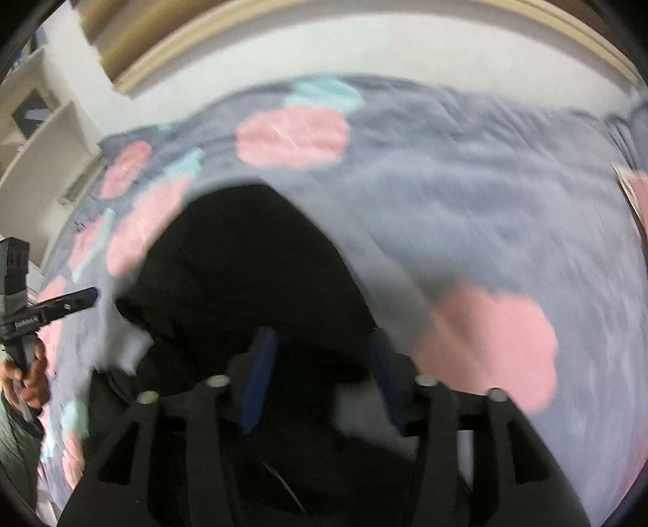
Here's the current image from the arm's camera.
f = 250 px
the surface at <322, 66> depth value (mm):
383
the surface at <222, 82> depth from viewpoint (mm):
447
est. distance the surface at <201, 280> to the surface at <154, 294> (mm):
69
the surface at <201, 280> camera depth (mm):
234
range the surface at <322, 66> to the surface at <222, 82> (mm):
257
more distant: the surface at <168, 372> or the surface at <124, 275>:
surface at <124, 275>
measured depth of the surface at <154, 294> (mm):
236
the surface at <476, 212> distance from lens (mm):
222
